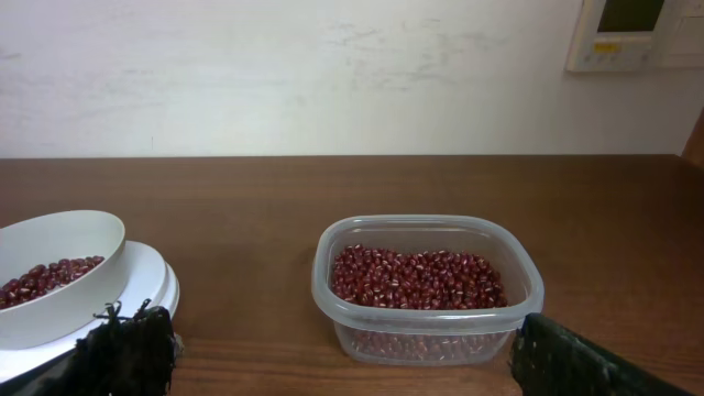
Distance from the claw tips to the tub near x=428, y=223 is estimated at 23.0 cm.
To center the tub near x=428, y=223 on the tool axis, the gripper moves 6.8 cm right and 8.0 cm down.
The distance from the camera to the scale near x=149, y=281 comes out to 30.1 cm.
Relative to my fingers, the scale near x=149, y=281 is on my left.
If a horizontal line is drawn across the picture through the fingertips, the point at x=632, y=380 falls below it.
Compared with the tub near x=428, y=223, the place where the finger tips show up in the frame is lower.
